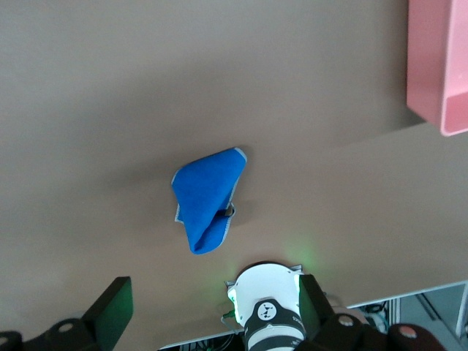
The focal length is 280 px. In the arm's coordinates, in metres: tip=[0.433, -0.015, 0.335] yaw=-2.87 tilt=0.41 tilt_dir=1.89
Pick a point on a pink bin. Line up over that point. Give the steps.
Pink bin: at (437, 27)
Going straight down, the gripper lands at: (221, 107)
Error right in the picture ≈ 0.274 m
Error up in the picture ≈ 0.117 m
Picture right, in the arm's axes = (cos(yaw), sin(yaw)) = (cos(-2.87), sin(-2.87)) = (-0.963, -0.268)
Picture up, in the arm's axes = (-sin(yaw), cos(yaw)) = (0.268, -0.963)
Move = error right × picture right + error up × picture up = 0.274 × (-0.963, -0.268) + 0.117 × (0.268, -0.963) = (-0.233, -0.186) m
Target = tip + move = (0.433, -0.015) + (-0.233, -0.186) = (0.200, -0.201) m
Distance to move = √((-0.233)² + (-0.186)²) = 0.298 m
Already lined up (within 0.02 m)? 0.298 ≥ 0.02, so no
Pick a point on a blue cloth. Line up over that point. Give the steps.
Blue cloth: at (203, 184)
Going straight down, the gripper lands at: (221, 107)
Error right in the picture ≈ -0.035 m
Error up in the picture ≈ -0.122 m
Picture right, in the arm's axes = (cos(yaw), sin(yaw)) = (cos(-2.87), sin(-2.87)) = (-0.963, -0.268)
Picture up, in the arm's axes = (-sin(yaw), cos(yaw)) = (0.268, -0.963)
Move = error right × picture right + error up × picture up = -0.035 × (-0.963, -0.268) + (-0.122) × (0.268, -0.963) = (0.001, 0.127) m
Target = tip + move = (0.433, -0.015) + (0.001, 0.127) = (0.434, 0.112) m
Distance to move = √(0.001² + 0.127²) = 0.127 m
Already lined up (within 0.02 m)? 0.127 ≥ 0.02, so no
